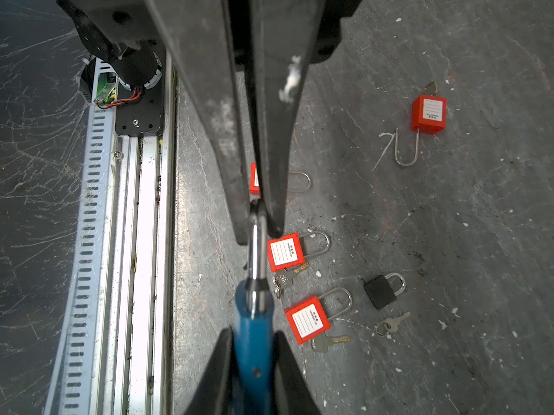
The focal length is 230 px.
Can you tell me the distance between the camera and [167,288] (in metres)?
0.302

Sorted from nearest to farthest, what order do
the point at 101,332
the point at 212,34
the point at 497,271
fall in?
1. the point at 212,34
2. the point at 101,332
3. the point at 497,271

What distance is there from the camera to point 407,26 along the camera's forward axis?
423 mm

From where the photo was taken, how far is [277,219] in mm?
86

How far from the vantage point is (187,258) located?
31.2 cm

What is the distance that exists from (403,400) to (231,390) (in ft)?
1.127

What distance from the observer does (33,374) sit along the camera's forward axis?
10.32 inches

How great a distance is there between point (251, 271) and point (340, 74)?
0.400 m

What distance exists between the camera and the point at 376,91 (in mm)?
392

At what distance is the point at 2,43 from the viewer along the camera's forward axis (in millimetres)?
347

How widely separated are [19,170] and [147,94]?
0.216m

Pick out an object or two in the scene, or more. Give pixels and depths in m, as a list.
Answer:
- ringed silver key [393, 322]: 0.321 m
- blue padlock [253, 359]: 0.073 m
- black padlock [382, 291]: 0.320 m
- red padlock [307, 320]: 0.293 m

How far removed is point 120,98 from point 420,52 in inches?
19.21

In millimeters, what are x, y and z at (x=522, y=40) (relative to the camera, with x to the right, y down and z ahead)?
(399, -256, 433)

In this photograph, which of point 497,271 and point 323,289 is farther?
point 497,271

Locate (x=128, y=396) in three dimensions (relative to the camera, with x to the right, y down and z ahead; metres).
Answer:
(-0.187, 0.223, 0.275)

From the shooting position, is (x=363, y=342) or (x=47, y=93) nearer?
(x=363, y=342)

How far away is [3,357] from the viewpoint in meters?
0.262
